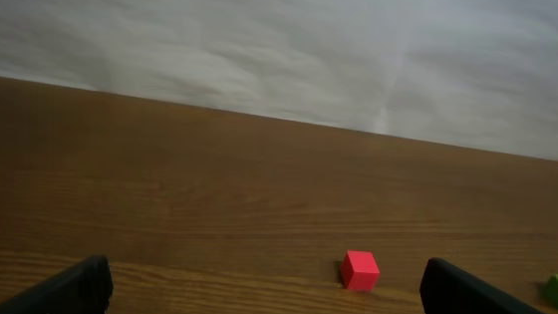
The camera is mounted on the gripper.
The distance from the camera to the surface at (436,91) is 64.2 cm.
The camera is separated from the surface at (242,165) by 47.0 cm.
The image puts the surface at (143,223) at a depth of 33.3 cm.
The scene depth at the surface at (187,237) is 33.0 cm.
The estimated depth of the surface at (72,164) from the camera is 39.5 cm.
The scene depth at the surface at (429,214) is 45.4 cm.
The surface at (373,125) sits 67.2 cm from the camera.
